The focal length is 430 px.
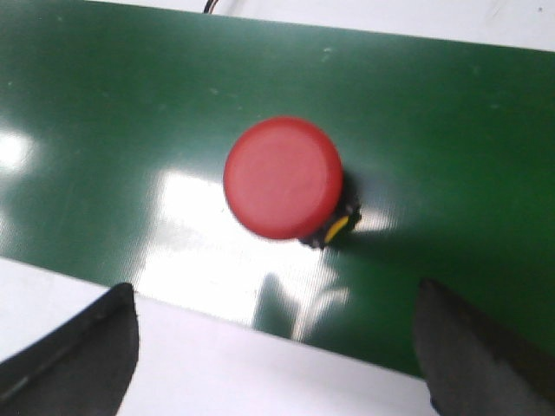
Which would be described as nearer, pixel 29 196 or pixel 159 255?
pixel 159 255

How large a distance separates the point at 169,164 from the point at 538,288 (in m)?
0.178

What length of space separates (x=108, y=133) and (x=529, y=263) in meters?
0.211

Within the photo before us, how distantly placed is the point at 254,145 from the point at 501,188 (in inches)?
4.89

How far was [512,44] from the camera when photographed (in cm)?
25.6

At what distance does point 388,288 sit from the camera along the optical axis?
0.191 meters

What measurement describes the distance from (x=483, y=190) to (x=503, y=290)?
4.3cm

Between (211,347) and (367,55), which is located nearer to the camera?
(367,55)

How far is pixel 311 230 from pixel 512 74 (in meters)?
0.136

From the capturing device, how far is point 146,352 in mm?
286

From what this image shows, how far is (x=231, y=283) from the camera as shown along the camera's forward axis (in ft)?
0.679

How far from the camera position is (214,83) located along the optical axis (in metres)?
0.220

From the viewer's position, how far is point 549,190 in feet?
0.597

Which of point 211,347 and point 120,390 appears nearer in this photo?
point 120,390

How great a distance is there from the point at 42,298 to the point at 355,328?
232 millimetres

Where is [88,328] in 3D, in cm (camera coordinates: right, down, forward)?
(-3.8, 2.7, 8.9)

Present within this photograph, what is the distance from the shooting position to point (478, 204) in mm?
187

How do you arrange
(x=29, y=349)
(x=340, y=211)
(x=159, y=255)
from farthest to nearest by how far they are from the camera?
(x=159, y=255) > (x=340, y=211) > (x=29, y=349)

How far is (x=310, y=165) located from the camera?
113 mm

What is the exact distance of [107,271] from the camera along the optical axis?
22.1 centimetres

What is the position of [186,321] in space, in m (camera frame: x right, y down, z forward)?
(-0.058, 0.081, 0.283)

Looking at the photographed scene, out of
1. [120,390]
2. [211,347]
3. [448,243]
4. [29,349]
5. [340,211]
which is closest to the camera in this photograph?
[29,349]

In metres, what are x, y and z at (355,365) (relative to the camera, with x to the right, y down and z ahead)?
(0.048, 0.100, 0.256)
